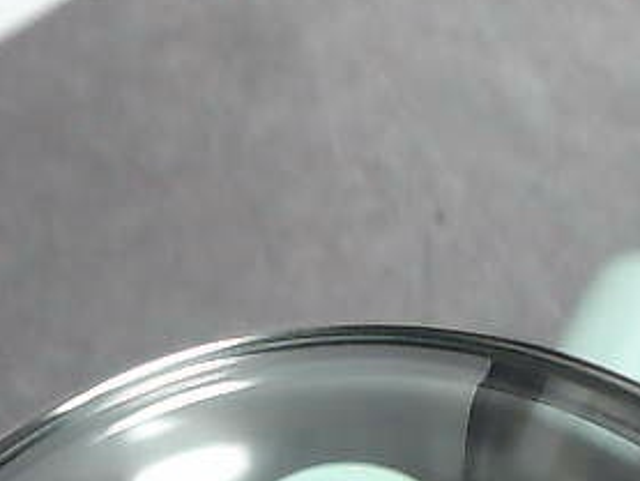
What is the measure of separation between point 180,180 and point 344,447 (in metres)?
0.33

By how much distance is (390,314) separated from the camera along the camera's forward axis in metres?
0.42

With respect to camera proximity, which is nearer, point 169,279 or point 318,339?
point 318,339

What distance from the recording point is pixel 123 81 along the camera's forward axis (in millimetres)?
560

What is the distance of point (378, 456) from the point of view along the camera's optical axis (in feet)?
0.59

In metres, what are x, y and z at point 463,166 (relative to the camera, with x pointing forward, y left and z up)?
(0.496, -0.068, 0.035)

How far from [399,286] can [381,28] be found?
0.708 ft

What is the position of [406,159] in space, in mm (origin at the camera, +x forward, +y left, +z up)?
(502, -41, 39)

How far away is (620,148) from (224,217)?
0.635 ft

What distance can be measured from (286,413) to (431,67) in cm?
40.5

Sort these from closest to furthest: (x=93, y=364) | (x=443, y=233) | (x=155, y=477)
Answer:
(x=155, y=477) < (x=93, y=364) < (x=443, y=233)

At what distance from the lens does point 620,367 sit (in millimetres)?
236

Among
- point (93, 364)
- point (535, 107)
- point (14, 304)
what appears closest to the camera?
point (93, 364)

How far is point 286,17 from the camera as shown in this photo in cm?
61.0

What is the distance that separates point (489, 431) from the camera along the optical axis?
0.587 feet

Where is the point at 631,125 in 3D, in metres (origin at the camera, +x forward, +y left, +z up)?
(0.520, -0.155, 0.057)

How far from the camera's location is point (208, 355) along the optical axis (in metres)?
0.19

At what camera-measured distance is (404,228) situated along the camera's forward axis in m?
0.46

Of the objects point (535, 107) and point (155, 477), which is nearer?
point (155, 477)

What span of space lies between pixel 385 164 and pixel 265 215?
0.219ft

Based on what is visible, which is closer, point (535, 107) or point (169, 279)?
point (169, 279)

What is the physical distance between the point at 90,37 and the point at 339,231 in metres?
0.22

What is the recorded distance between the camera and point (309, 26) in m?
0.60
